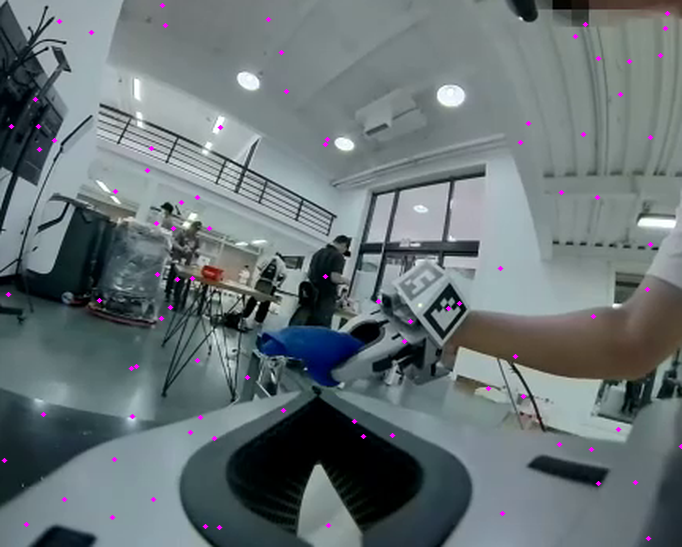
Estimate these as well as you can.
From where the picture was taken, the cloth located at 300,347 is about 0.9 feet away.
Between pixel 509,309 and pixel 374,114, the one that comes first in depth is pixel 509,309.
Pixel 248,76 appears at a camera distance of 13.1 feet.
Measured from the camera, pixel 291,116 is 19.5 feet away.
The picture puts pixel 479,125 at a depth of 15.1 feet.
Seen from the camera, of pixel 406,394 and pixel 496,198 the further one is pixel 496,198.
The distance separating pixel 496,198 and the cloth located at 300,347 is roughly 17.8 feet.
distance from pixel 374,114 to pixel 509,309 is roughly 16.1 feet
